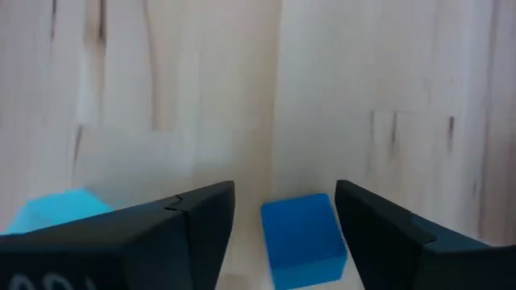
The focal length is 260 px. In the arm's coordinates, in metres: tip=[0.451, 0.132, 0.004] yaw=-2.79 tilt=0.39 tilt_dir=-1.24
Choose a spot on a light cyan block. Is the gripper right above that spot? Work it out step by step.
Light cyan block: pixel (56, 211)
Going straight down, the gripper lands at: (283, 190)
Gap right in the image ≈ -0.081 m
Gap up in the image ≈ -0.003 m
Image right, in the arm's axes = (cos(yaw), sin(yaw)) = (cos(-2.79), sin(-2.79)) = (-0.939, -0.344)
Image up, in the arm's axes = (-sin(yaw), cos(yaw)) = (0.344, -0.939)
Move = gap right × image right + gap up × image up = -0.081 × (-0.939, -0.344) + (-0.003) × (0.344, -0.939) = (0.075, 0.031) m
New position = tip + move = (0.451, 0.132) + (0.075, 0.031) = (0.526, 0.163) m
Length of the move = √(0.075² + 0.031²) = 0.081 m
Lined up (within 0.02 m)? 0.081 ≥ 0.02, so no
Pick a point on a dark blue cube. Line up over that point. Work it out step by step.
Dark blue cube: pixel (302, 238)
Going straight down, the gripper lands at: (283, 190)
Gap right in the image ≈ 0.006 m
Gap up in the image ≈ -0.017 m
Image right, in the arm's axes = (cos(yaw), sin(yaw)) = (cos(-2.79), sin(-2.79)) = (-0.939, -0.344)
Image up, in the arm's axes = (-sin(yaw), cos(yaw)) = (0.344, -0.939)
Move = gap right × image right + gap up × image up = 0.006 × (-0.939, -0.344) + (-0.017) × (0.344, -0.939) = (-0.011, 0.014) m
New position = tip + move = (0.451, 0.132) + (-0.011, 0.014) = (0.440, 0.146) m
Length of the move = √((-0.011)² + 0.014²) = 0.018 m
Already lined up (within 0.02 m)? 0.018 < 0.02, so yes
